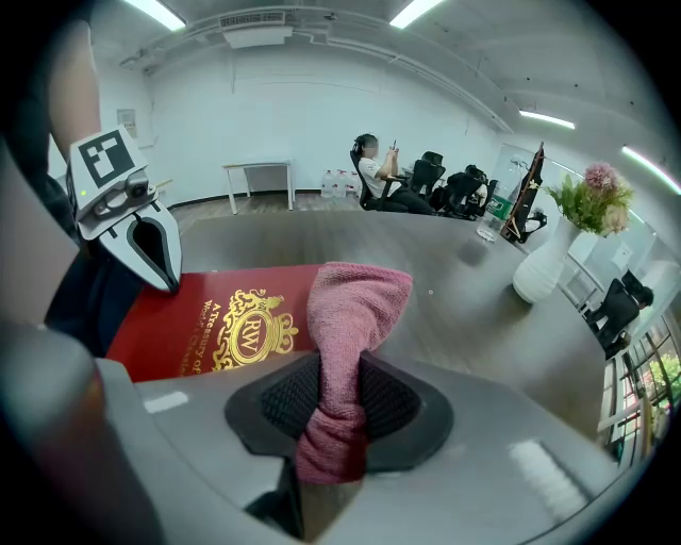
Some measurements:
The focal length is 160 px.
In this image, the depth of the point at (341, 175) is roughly 273.4cm.
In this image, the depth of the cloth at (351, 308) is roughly 10.7cm.
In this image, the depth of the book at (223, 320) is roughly 12.7cm.
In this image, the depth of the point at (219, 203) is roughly 240.8cm.
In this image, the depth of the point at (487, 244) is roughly 44.7cm.
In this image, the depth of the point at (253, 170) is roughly 238.3cm.
